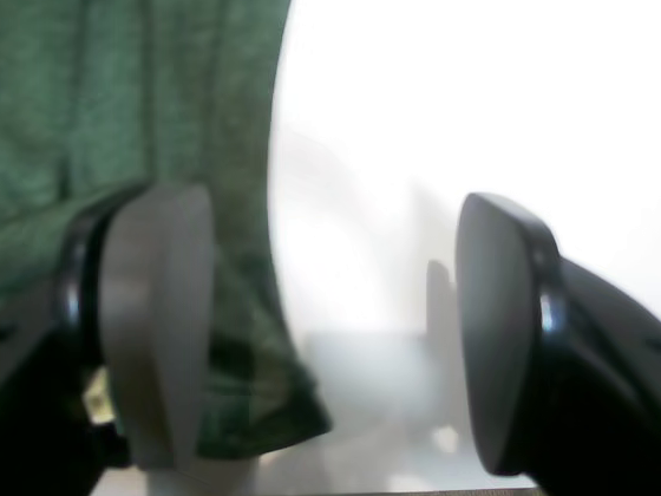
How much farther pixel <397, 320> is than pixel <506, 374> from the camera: 89 mm.
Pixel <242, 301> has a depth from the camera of 174 mm.
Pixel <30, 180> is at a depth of 163 mm.
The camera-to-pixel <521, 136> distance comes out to 175 mm.
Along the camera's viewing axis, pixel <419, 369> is 182 mm out.
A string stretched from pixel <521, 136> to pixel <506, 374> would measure 100 mm.
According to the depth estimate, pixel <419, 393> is 183 mm from the camera.
